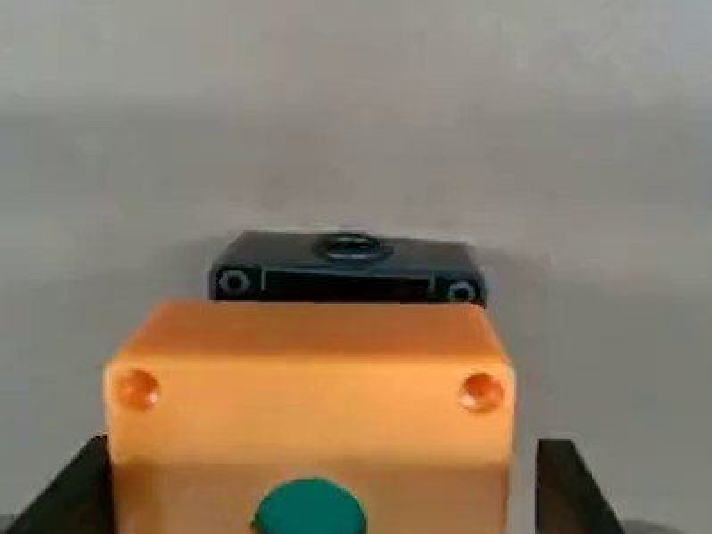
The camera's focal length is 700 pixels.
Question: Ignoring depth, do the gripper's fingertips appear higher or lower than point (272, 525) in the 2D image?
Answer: higher

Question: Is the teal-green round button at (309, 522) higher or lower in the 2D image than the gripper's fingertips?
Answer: lower

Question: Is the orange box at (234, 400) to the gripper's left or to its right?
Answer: left

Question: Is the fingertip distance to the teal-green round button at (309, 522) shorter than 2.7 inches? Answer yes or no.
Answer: yes

